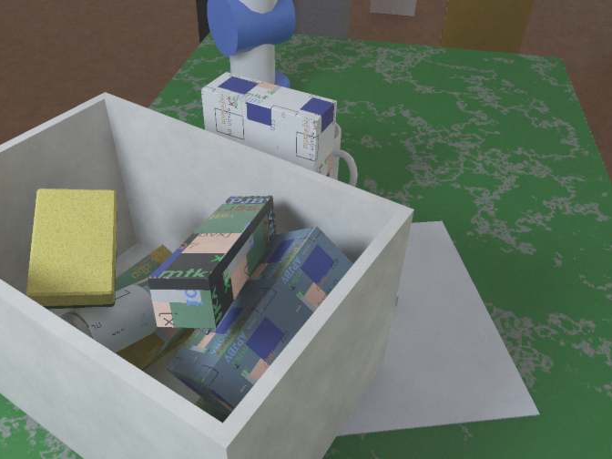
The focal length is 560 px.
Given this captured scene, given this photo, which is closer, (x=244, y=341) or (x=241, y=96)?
(x=244, y=341)

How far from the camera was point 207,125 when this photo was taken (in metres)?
0.730

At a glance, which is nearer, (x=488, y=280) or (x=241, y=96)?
(x=241, y=96)

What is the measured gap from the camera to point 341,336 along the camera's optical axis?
17.14 inches

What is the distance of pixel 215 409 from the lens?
493 mm

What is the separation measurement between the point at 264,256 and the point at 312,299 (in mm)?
72

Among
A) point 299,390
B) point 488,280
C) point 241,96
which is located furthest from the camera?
point 488,280

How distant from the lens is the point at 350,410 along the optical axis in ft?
1.862

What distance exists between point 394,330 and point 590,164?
1.709 feet

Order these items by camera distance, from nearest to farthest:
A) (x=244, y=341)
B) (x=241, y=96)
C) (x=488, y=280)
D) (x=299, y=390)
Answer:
(x=299, y=390), (x=244, y=341), (x=241, y=96), (x=488, y=280)

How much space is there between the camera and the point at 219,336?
43.9 centimetres

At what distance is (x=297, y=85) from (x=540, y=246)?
0.587 meters

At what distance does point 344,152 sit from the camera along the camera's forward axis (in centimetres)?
77.4

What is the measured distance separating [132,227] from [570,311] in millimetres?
569

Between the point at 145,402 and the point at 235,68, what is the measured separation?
0.788m

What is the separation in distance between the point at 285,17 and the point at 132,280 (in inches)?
22.78

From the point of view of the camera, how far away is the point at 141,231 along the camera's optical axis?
2.412 ft

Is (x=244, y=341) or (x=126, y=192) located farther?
(x=126, y=192)

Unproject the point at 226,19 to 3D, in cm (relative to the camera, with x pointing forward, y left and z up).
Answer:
(94.4, 13.6, 35.7)

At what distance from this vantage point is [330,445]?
549 mm

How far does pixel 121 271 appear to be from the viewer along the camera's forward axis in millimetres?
716

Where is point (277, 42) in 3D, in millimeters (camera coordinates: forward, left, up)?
(1006, 52, 338)

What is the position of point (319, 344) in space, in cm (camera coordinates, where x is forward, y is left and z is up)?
(39.2, -0.9, -8.1)
